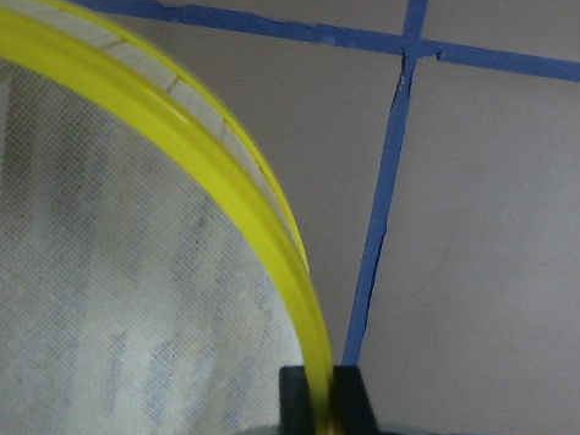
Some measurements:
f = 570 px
<question>Tell me the distance from the viewpoint to pixel (529, 291).
Options: 0.34 meters | 0.74 meters</question>
<answer>0.34 meters</answer>
<question>Of pixel (346, 330) and pixel (274, 70), which is a longer way from the camera?
Options: pixel (274, 70) | pixel (346, 330)</question>
<answer>pixel (346, 330)</answer>
<question>What depth does the camera see pixel (219, 95) at?
Options: 0.29 meters | 0.41 meters</question>
<answer>0.29 meters</answer>
<question>So which is further, pixel (366, 7) or pixel (337, 324)?
Options: pixel (337, 324) | pixel (366, 7)</question>
<answer>pixel (337, 324)</answer>
<question>From the camera, how far is pixel (214, 329)?
Options: 0.06 meters | 0.11 meters | 0.20 meters | 0.37 meters</question>
<answer>0.20 meters</answer>
<question>need distance pixel (529, 291) to pixel (366, 7)
Options: 0.13 meters | 0.19 meters</question>
<answer>0.19 meters</answer>
<question>Estimate the true distance between pixel (337, 324) and pixel (219, 95).
Options: 0.15 meters | 0.09 meters</question>
<answer>0.15 meters</answer>
